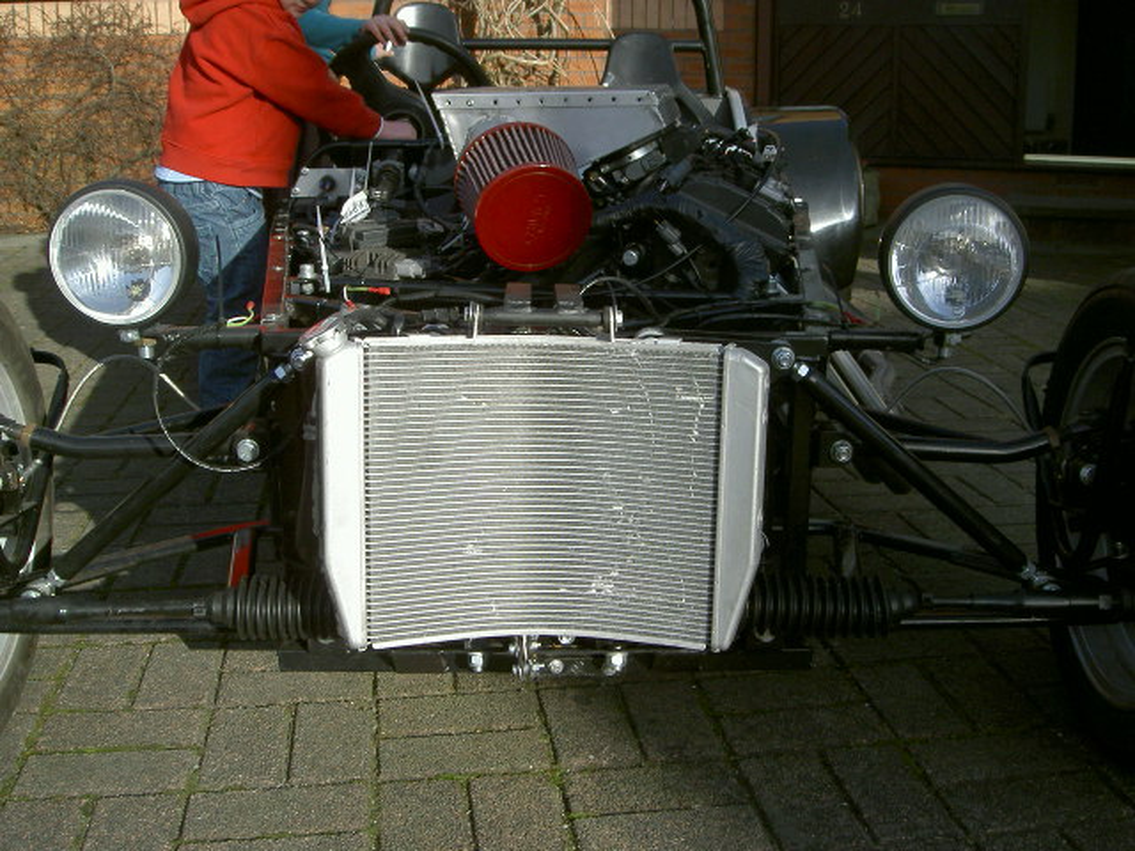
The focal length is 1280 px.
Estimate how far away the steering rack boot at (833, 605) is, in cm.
124.5
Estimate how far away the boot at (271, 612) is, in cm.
124.5
